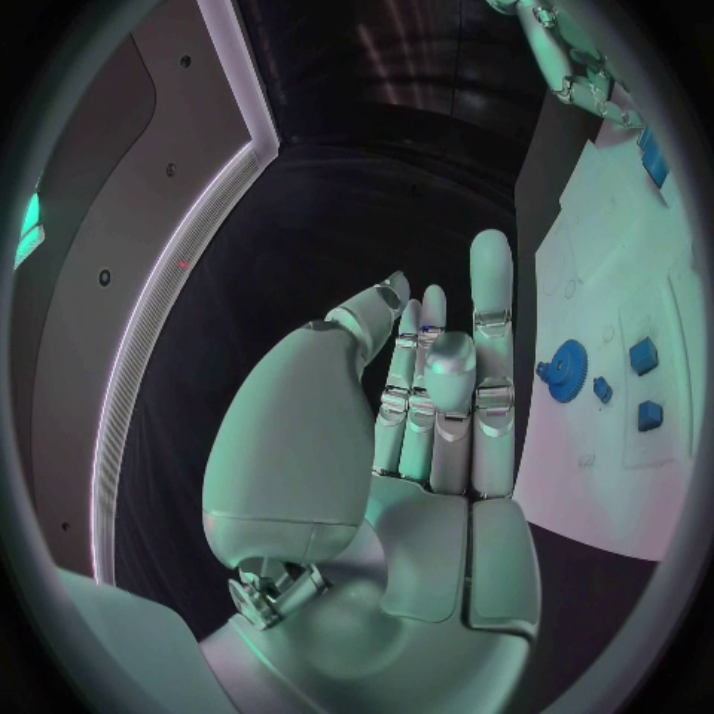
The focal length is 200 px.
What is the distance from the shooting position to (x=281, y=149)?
155.5cm

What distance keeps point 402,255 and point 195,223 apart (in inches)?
62.65

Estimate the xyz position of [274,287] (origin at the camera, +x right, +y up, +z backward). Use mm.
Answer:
(-398, 262, -875)

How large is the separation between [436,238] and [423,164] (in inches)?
21.75

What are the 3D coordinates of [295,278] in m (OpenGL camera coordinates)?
(-0.291, 0.285, -0.860)

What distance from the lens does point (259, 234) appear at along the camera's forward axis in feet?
3.486

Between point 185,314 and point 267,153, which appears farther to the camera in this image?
point 267,153

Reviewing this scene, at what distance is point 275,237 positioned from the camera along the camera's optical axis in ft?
3.299

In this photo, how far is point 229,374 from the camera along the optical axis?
2.578 feet

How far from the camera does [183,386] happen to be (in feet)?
2.746

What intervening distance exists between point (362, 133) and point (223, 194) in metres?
1.218

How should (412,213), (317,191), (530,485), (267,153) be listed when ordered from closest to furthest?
(530,485) → (412,213) → (317,191) → (267,153)

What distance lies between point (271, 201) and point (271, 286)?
69.9cm

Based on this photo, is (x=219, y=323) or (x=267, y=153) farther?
(x=267, y=153)

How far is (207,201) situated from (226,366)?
1311 millimetres

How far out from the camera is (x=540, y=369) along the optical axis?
0.661 ft

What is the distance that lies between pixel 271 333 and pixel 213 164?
1677 mm

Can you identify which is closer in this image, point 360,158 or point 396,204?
point 396,204

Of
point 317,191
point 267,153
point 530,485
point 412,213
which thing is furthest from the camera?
point 267,153

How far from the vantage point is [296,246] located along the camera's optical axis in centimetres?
93.3

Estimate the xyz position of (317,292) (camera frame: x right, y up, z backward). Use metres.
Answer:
(-0.174, 0.217, -0.807)

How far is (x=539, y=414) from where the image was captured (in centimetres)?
21.7

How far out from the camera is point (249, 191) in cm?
138.3
